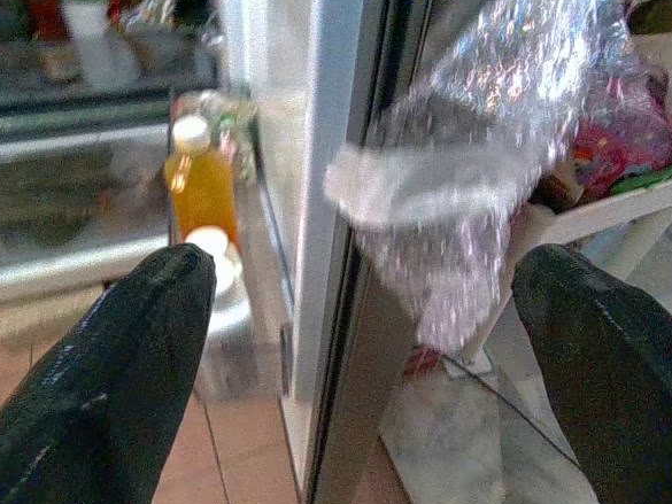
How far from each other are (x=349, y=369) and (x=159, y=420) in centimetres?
25.8

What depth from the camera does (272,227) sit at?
0.569 meters

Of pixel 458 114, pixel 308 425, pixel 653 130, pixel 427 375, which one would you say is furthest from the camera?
pixel 427 375

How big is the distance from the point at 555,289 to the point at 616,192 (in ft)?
2.519

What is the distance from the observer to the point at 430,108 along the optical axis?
179 millimetres

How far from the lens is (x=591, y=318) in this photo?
0.245 ft

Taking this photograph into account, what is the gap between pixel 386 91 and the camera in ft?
0.592

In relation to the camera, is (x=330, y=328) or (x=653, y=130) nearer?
(x=330, y=328)

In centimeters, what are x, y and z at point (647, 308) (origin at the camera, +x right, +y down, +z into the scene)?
(4.7, 0.9, 7.2)

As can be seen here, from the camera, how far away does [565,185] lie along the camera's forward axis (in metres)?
0.701

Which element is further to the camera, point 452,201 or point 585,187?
point 585,187

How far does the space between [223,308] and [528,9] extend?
0.272 metres

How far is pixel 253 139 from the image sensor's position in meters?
0.601

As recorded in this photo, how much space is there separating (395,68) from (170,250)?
121 mm

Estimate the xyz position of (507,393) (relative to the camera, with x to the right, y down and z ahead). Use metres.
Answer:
(0.323, 0.267, 0.893)

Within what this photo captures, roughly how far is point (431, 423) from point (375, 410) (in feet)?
1.693

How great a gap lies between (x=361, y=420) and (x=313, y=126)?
271mm

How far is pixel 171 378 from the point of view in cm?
7.6

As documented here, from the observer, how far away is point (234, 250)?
1.312ft

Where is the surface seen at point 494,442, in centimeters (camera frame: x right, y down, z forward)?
(28.1, 33.8, 83.9)

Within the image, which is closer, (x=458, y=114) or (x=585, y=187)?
(x=458, y=114)

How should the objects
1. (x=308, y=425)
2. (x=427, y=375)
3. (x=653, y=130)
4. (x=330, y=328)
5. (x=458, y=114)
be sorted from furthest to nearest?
(x=427, y=375), (x=653, y=130), (x=308, y=425), (x=330, y=328), (x=458, y=114)

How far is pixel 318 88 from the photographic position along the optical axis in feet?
0.653
